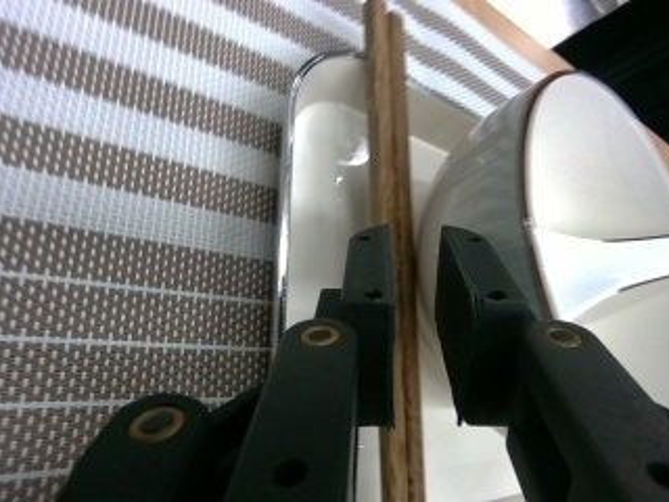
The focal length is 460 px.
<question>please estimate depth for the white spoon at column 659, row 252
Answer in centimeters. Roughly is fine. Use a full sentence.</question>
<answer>In this image, the depth of the white spoon at column 659, row 252 is roughly 15 cm.</answer>
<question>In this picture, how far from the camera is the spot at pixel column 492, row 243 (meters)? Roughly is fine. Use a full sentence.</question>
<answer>Seen from the camera, the spot at pixel column 492, row 243 lies at a depth of 0.09 m.</answer>
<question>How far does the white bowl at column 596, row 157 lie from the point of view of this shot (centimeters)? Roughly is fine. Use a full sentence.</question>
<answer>Along the camera's viewing axis, the white bowl at column 596, row 157 is 15 cm out.</answer>
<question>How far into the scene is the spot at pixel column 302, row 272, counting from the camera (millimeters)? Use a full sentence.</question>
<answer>In this image, the depth of the spot at pixel column 302, row 272 is roughly 134 mm.</answer>
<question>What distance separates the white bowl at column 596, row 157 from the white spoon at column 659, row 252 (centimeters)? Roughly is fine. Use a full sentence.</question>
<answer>The 3D distance between the white bowl at column 596, row 157 and the white spoon at column 659, row 252 comes to 4 cm.</answer>
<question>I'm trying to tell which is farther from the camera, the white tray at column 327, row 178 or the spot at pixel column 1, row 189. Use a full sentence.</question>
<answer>Comparing how far the white tray at column 327, row 178 and the spot at pixel column 1, row 189 are from the camera, the farther is the white tray at column 327, row 178.</answer>
